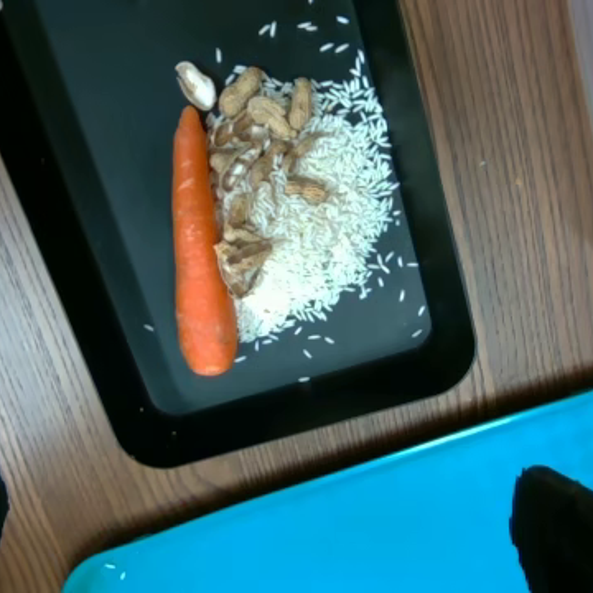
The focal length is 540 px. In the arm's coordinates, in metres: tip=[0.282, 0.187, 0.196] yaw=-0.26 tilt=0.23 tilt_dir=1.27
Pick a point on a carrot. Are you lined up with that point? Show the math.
Carrot: pixel (205, 312)
Going straight down, the gripper lands at: (256, 286)
Gap right in the image ≈ -0.026 m
Gap up in the image ≈ -0.013 m
Image right, in the arm's axes = (cos(yaw), sin(yaw)) = (cos(-0.26), sin(-0.26)) = (0.966, -0.257)
Image up, in the arm's axes = (-sin(yaw), cos(yaw)) = (0.257, 0.966)
Move = gap right * image right + gap up * image up = -0.026 * (0.966, -0.257) + (-0.013) * (0.257, 0.966) = (-0.028, -0.006) m
New position = tip + move = (0.282, 0.187) + (-0.028, -0.006) = (0.254, 0.181) m
Distance to move = sqrt((-0.028)^2 + (-0.006)^2) = 0.029 m
Lined up (within 0.02 m)? 0.029 >= 0.02, so no
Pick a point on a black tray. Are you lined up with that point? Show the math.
Black tray: pixel (70, 60)
Going straight down, the gripper lands at: (256, 286)
Gap right in the image ≈ -0.094 m
Gap up in the image ≈ 0.109 m
Image right, in the arm's axes = (cos(yaw), sin(yaw)) = (cos(-0.26), sin(-0.26)) = (0.966, -0.257)
Image up, in the arm's axes = (-sin(yaw), cos(yaw)) = (0.257, 0.966)
Move = gap right * image right + gap up * image up = -0.094 * (0.966, -0.257) + 0.109 * (0.257, 0.966) = (-0.063, 0.129) m
New position = tip + move = (0.282, 0.187) + (-0.063, 0.129) = (0.219, 0.316) m
Distance to move = sqrt((-0.063)^2 + 0.129^2) = 0.144 m
Lined up (within 0.02 m)? 0.144 >= 0.02, so no
